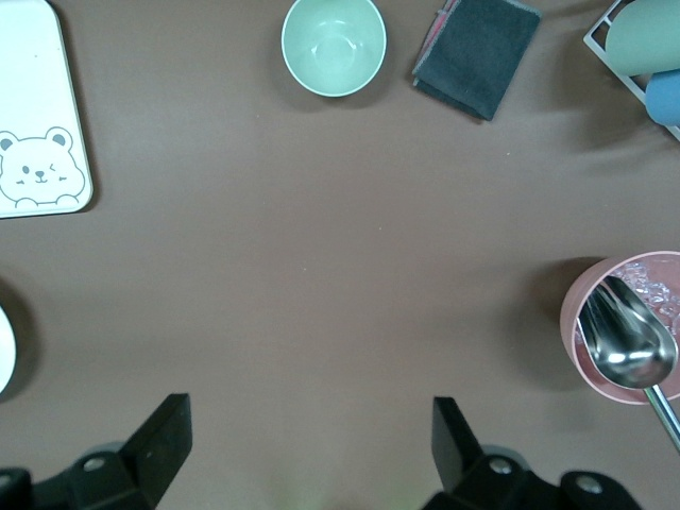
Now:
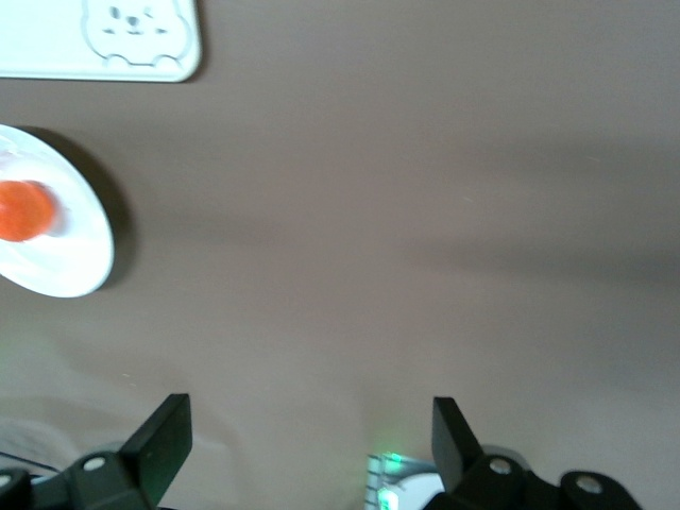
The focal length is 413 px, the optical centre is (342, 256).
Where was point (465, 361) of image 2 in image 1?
[337, 403]
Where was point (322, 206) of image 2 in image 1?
[198, 291]
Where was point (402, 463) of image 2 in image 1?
out of view
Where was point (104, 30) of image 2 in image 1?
[17, 182]
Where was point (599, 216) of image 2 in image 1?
[396, 266]
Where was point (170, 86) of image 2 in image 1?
[70, 216]
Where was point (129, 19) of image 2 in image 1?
[37, 173]
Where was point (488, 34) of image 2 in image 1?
[290, 159]
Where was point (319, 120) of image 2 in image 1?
[187, 227]
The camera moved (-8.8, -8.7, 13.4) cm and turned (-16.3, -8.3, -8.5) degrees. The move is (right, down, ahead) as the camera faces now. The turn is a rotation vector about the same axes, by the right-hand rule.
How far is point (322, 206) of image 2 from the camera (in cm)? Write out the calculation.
In image 1: (198, 291)
Lens distortion: small
With the camera's turn undone = (198, 291) rotated by (16.3, 8.3, 8.5) degrees = (265, 156)
Parallax in x = 265 − 322 = -57 px
Pixels from centre = 265 − 342 = -77 px
Depth = (focal length × move right − pixels from centre × move ahead) ÷ parallax = (413 × (-8.8) − (-77) × 13.4) ÷ (-57) = (-3634.4 − (-1031.8)) ÷ (-57) = -2602.6 ÷ (-57) = 45.7 cm
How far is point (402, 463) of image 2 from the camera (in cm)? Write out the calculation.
In image 1: out of view, so can't triangulate
Depth ≈ 60.8 cm
